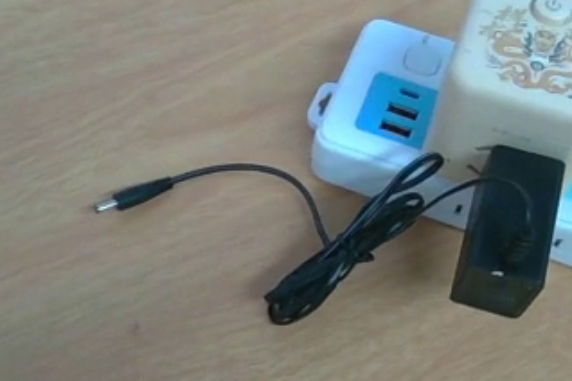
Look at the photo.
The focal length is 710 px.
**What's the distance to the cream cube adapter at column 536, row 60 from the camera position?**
23.9 cm.

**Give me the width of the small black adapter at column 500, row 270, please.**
2.7 cm.

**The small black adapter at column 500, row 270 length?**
5.7 cm.

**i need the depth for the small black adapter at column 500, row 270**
22.8 cm.

